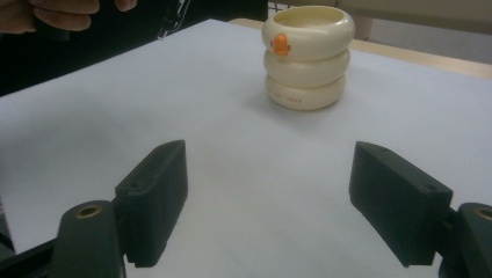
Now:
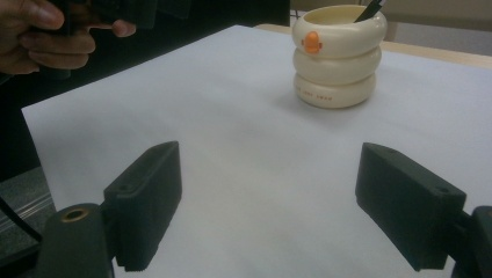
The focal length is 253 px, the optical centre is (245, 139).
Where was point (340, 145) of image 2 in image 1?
[309, 148]
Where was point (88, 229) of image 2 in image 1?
on the gripper
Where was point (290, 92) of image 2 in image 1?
[262, 92]
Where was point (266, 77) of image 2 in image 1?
[239, 76]
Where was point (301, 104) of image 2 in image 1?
[272, 106]
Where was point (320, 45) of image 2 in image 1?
[289, 48]
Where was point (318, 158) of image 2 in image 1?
[287, 162]
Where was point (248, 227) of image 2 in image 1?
[214, 237]
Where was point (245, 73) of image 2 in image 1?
[218, 72]
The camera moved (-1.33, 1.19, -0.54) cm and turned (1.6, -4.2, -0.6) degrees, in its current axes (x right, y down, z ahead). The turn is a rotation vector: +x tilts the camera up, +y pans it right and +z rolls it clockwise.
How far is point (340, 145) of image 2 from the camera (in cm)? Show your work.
Match in image 1: (309, 148)
Lens distortion: small
Without the rotation = (309, 148) rotated by (-1.6, 4.2, 0.6) degrees = (329, 156)
Parallax in x = 329 - 340 = -11 px
Pixels from centre = 329 - 245 = 84 px
Depth = (focal length · move right - pixels from centre · move ahead) / parallax = (253 · (-1.33) - 84 · (-0.54)) / (-11) = (-336.49 - (-45.36)) / (-11) = -291.13 / (-11) = 26.5 cm
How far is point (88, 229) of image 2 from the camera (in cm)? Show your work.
Match in image 1: it moves with the camera, so can't triangulate
Depth ≈ 5.9 cm
